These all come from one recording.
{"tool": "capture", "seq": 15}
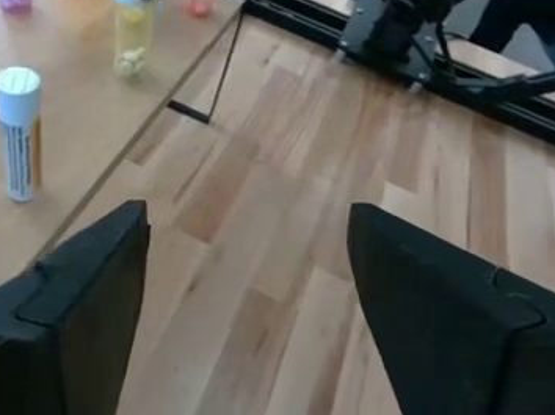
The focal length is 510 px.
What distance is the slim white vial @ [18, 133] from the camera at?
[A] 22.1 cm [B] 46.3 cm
[A] 22.1 cm
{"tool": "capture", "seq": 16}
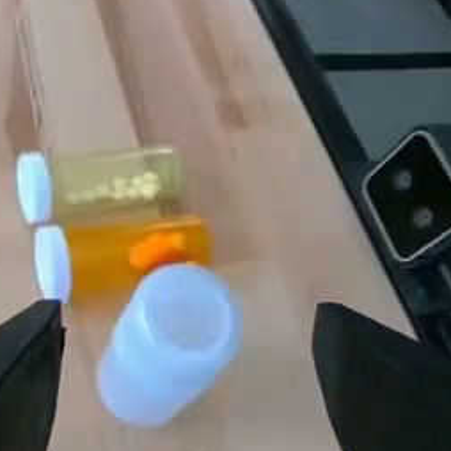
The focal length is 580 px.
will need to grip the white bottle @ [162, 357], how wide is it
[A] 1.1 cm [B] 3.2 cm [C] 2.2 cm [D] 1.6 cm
[B] 3.2 cm
